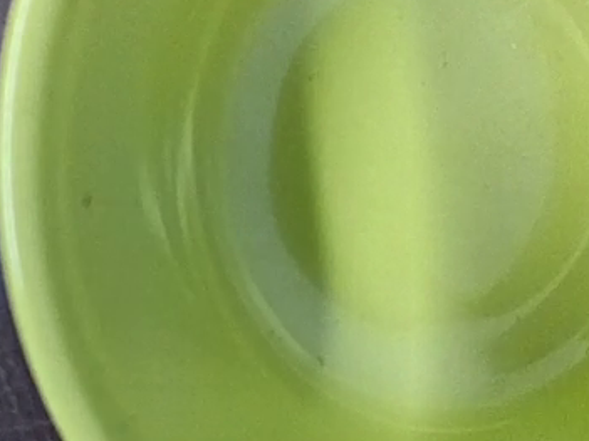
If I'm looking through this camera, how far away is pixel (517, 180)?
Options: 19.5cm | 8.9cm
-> 8.9cm
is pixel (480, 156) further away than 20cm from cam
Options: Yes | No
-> No
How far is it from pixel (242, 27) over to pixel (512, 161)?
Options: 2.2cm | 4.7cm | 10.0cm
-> 4.7cm
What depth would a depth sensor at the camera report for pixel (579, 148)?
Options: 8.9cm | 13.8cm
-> 8.9cm
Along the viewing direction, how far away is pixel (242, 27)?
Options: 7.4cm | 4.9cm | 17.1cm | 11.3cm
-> 7.4cm
